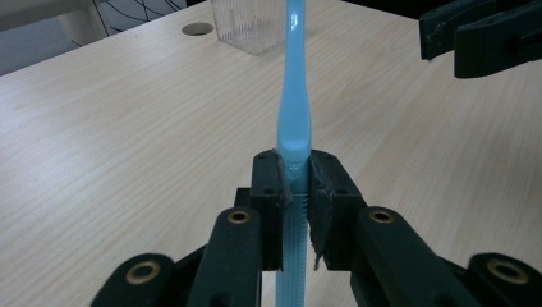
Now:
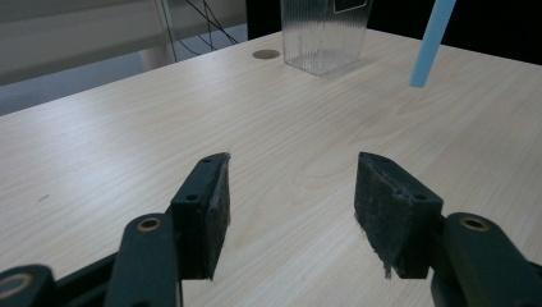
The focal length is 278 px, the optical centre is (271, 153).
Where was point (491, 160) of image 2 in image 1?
[427, 146]
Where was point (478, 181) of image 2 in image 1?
[415, 171]
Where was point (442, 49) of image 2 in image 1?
[384, 16]
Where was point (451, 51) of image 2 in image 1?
[392, 19]
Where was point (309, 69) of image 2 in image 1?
[246, 48]
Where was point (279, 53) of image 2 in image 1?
[212, 27]
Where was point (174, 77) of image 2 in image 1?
[86, 64]
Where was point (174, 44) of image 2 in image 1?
[99, 7]
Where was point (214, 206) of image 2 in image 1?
on the gripper
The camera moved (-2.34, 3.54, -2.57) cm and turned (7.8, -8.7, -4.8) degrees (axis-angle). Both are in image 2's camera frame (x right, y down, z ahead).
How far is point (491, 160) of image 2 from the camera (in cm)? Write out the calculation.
Same point in image 1: (427, 146)
Lens distortion: small
With the camera's turn undone = (427, 146) rotated by (-7.8, 8.7, 4.8) degrees = (488, 202)
Parallax in y = 202 - 160 = 42 px
Pixels from centre = 202 - 153 = 49 px
Depth = (focal length * move down - pixels from centre * move ahead) / parallax = (278 * 3.54 - 49 * (-2.57)) / 42 = (984.12 - (-125.93)) / 42 = 1110.05 / 42 = 26.4 cm
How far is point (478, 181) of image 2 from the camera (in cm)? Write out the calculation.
Same point in image 1: (415, 171)
Lens distortion: small
With the camera's turn undone = (415, 171) rotated by (-7.8, 8.7, 4.8) degrees = (474, 229)
Parallax in y = 229 - 181 = 48 px
Pixels from centre = 229 - 153 = 76 px
Depth = (focal length * move down - pixels from centre * move ahead) / parallax = (278 * 3.54 - 76 * (-2.57)) / 48 = (984.12 - (-195.32)) / 48 = 1179.44 / 48 = 24.6 cm
